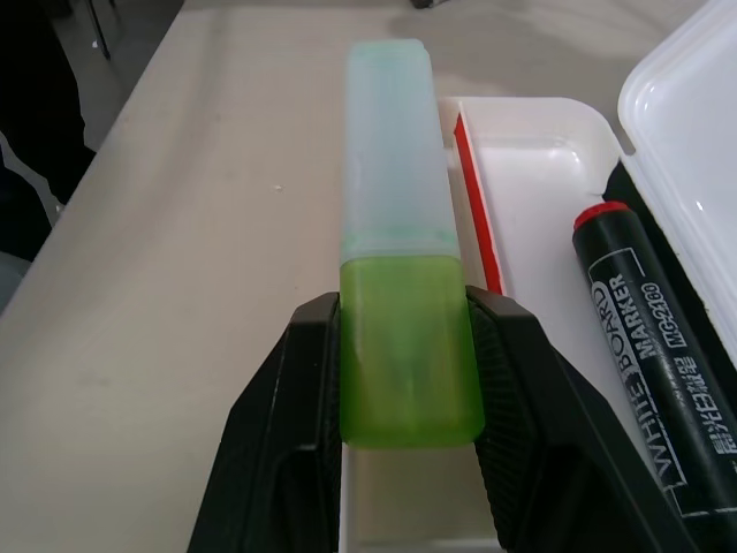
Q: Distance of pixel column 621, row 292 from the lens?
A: 0.120 m
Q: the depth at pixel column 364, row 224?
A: 0.100 m
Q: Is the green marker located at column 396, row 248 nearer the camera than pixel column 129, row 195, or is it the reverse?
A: the green marker located at column 396, row 248
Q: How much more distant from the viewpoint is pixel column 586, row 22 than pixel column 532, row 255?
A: 0.098 m
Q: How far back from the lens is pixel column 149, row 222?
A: 0.157 m
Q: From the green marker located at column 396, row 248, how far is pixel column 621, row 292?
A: 0.067 m
